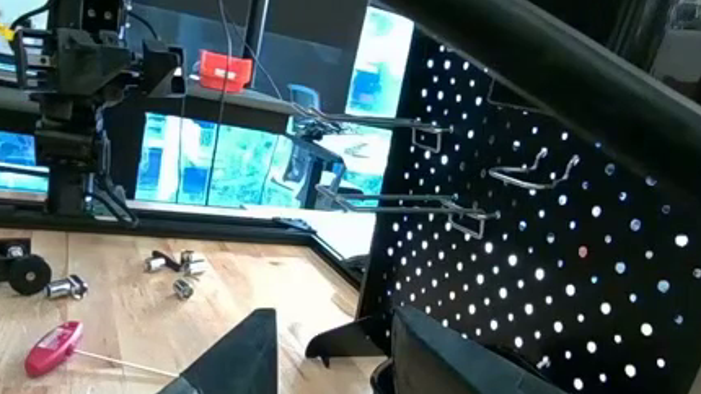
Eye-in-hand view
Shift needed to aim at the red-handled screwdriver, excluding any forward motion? 19.8 centimeters left and 17.3 centimeters down should do it.
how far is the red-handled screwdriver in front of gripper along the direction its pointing Around 26.3 centimeters forward.
